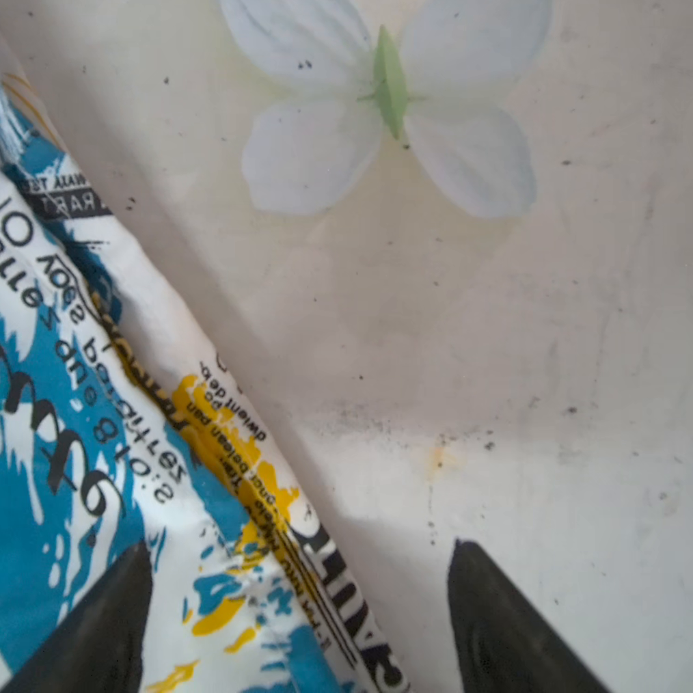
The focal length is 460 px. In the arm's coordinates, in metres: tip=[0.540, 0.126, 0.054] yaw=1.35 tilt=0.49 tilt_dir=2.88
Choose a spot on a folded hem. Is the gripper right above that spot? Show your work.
Folded hem: pixel (226, 441)
Spot straight below the gripper: (293, 508)
Gap right in the picture ≈ -0.018 m
Gap up in the picture ≈ 0.017 m
Picture right, in the arm's axes = (cos(yaw), sin(yaw)) = (cos(1.35), sin(1.35)) = (0.219, 0.976)
Picture up, in the arm's axes = (-sin(yaw), cos(yaw)) = (-0.976, 0.219)
Move = gap right × picture right + gap up × picture up = -0.018 × (0.219, 0.976) + 0.017 × (-0.976, 0.219) = (-0.021, -0.014) m
Goal = tip + move = (0.540, 0.126) + (-0.021, -0.014) = (0.519, 0.112) m
Length of the move = √((-0.021)² + (-0.014)²) = 0.025 m
Lined up (within 0.02 m)? 0.025 ≥ 0.02, so no
